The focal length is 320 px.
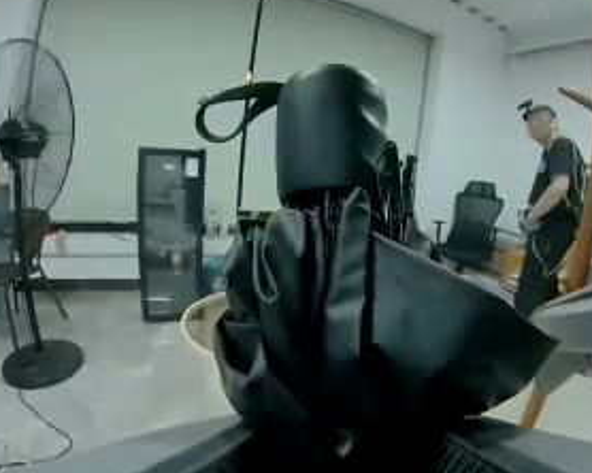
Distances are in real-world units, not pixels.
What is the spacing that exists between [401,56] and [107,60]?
105.64 inches

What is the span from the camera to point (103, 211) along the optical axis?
248.9 cm

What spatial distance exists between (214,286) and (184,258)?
372mm

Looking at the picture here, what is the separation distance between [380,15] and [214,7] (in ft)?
5.093

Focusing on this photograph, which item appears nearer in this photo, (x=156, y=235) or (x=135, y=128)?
(x=156, y=235)

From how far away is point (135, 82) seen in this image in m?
2.343

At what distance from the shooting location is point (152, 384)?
4.534 feet

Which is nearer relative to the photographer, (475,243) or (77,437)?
(77,437)

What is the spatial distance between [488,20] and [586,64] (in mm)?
1169

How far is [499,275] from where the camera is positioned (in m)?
2.783

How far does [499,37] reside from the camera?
9.664 ft

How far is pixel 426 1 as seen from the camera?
103.37 inches

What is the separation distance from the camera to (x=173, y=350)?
1.689m

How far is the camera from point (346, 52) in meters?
2.780

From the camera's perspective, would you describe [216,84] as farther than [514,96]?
No

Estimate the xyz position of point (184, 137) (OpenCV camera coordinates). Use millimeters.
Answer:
(-916, -803, 2549)

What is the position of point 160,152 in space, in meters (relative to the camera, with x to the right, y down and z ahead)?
(-0.785, -0.485, 1.804)
